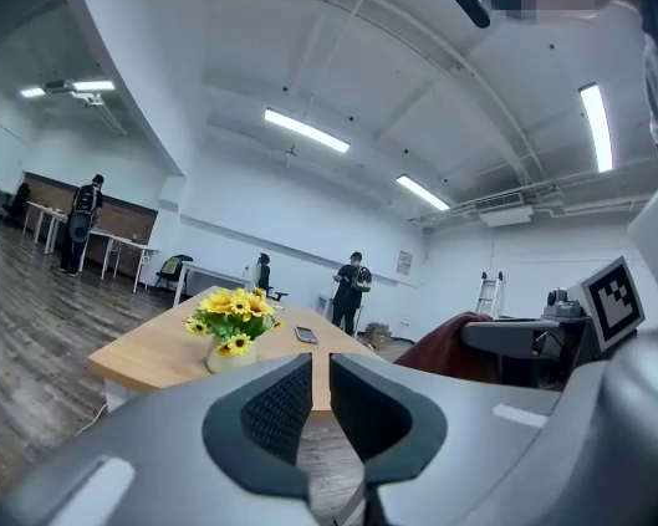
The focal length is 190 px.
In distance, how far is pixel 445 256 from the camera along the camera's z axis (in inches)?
167.75

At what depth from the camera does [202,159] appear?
291.1 cm

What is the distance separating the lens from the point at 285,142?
307.5 centimetres

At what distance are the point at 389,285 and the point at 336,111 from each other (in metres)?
3.761

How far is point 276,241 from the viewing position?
138.11 inches

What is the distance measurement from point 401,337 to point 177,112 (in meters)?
6.305

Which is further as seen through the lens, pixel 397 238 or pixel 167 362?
pixel 397 238

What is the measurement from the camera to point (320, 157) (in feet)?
10.912

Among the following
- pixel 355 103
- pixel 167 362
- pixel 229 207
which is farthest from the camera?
pixel 229 207

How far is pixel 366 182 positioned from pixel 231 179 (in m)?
2.682

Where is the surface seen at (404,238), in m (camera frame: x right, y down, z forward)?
(1.942, -0.637, 4.612)

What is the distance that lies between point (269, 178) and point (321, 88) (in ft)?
6.257

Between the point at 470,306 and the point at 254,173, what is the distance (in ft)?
16.822

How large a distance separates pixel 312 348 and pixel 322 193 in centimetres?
364.2

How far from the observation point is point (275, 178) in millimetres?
3461

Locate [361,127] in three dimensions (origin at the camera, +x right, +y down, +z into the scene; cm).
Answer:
(53.1, -215.9, 259.4)

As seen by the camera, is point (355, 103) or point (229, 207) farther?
point (229, 207)

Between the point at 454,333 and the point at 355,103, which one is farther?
the point at 355,103

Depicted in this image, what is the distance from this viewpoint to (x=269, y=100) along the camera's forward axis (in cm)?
215.1

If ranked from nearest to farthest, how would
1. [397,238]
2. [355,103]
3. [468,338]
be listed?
[468,338] → [355,103] → [397,238]

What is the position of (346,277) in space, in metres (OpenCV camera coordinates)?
(0.299, 0.255, 3.194)

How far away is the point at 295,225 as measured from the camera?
362.6 centimetres

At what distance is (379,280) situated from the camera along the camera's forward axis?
14.225ft
